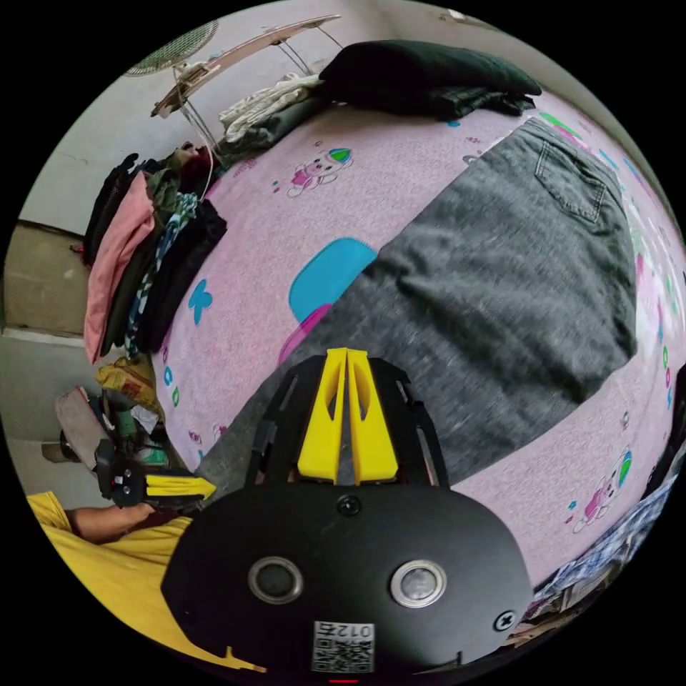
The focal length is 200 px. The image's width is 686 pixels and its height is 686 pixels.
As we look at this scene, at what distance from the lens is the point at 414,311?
0.504 ft

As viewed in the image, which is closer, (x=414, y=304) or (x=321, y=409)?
(x=321, y=409)

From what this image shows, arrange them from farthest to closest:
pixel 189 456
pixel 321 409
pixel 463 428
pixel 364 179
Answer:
pixel 189 456
pixel 364 179
pixel 463 428
pixel 321 409

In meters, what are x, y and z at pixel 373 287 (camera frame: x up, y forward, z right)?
(0.054, 0.171, 0.028)

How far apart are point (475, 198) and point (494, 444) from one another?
0.22 meters

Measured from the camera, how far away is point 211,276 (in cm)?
29.8

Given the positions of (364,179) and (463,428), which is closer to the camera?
(463,428)

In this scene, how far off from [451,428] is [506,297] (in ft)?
0.37

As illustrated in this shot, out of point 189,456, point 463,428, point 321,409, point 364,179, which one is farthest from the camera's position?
point 189,456

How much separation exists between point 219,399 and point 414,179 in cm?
39.3

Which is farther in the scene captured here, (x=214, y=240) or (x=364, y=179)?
(x=214, y=240)

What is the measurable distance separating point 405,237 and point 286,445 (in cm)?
18.6

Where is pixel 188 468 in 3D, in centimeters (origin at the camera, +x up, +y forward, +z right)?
(-24.0, 28.8, -31.0)

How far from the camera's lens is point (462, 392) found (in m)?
0.14

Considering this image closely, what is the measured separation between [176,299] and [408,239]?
1.364 feet

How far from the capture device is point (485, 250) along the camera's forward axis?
0.14m

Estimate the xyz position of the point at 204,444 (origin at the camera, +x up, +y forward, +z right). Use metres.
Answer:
(-0.161, 0.269, -0.234)

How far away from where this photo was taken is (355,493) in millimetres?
47

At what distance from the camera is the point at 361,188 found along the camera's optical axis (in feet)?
0.66

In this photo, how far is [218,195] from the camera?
349 mm

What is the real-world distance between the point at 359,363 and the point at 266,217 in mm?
287

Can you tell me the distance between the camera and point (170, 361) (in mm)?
328

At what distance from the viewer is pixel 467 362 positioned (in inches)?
5.32
